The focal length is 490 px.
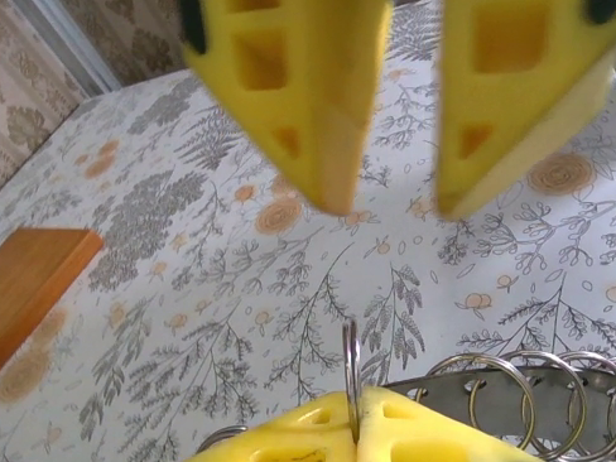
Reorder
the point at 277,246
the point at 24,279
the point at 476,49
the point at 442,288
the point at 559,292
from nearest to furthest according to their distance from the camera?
the point at 476,49 → the point at 559,292 → the point at 442,288 → the point at 277,246 → the point at 24,279

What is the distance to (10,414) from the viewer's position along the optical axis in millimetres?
350

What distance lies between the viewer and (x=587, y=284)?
239 mm

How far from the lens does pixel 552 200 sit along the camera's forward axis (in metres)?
0.29

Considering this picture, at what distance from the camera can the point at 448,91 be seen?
0.239 feet

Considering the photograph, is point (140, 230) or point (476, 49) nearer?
point (476, 49)

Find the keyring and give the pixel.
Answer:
(547, 393)

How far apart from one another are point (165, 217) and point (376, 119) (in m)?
0.21

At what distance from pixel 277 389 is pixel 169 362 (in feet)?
0.28

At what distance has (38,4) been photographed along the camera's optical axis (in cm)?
73.7

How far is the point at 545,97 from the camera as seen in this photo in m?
0.07

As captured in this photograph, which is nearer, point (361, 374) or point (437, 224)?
point (361, 374)

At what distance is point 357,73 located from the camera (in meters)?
0.10

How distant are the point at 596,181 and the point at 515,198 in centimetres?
4.8

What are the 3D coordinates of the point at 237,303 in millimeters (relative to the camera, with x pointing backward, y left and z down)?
(-335, 46, 49)

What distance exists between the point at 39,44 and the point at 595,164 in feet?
2.56

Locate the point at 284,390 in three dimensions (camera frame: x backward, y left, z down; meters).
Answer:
(-0.271, 0.013, 0.088)

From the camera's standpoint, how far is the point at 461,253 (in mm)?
287
